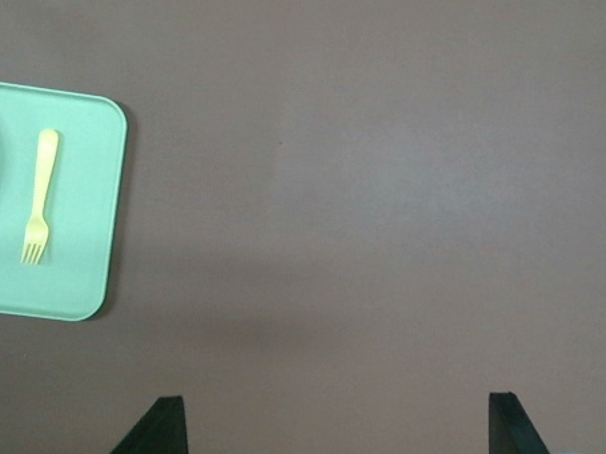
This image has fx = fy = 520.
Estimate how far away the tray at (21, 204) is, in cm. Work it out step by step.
True size ~ 26.7 cm
Edges: (9, 313), (36, 87)
Size in the image = sqrt((36 - 9)**2 + (313 - 87)**2) = 228 px
Depth = focal length * true size / size in the image = 520 * 26.7 / 228 = 60.9 cm
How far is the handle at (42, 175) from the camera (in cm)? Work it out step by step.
True size ~ 9.9 cm
Edges: (38, 213), (49, 130)
Size in the image = sqrt((49 - 38)**2 + (213 - 130)**2) = 84 px
Depth = focal length * true size / size in the image = 520 * 9.9 / 84 = 61.3 cm
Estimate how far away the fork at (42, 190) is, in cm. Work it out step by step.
True size ~ 16.0 cm
Edges: (32, 264), (51, 130)
Size in the image = sqrt((51 - 32)**2 + (264 - 130)**2) = 135 px
Depth = focal length * true size / size in the image = 520 * 16.0 / 135 = 61.6 cm
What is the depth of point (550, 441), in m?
0.648
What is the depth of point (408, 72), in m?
0.634
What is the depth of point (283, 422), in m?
0.625
